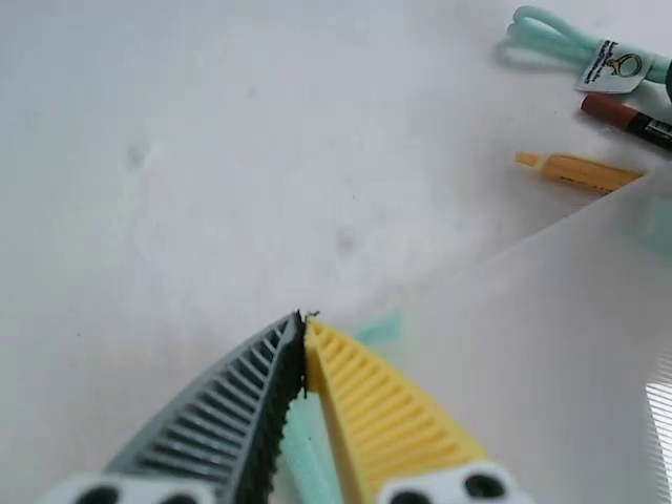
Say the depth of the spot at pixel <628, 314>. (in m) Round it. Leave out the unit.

0.19

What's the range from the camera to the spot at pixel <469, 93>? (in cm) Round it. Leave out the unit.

27

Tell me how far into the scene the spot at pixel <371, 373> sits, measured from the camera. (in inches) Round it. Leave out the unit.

4

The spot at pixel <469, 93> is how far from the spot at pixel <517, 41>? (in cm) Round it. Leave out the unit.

5

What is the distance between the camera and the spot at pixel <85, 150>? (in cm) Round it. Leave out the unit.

29

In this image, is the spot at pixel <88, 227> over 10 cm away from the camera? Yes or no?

yes

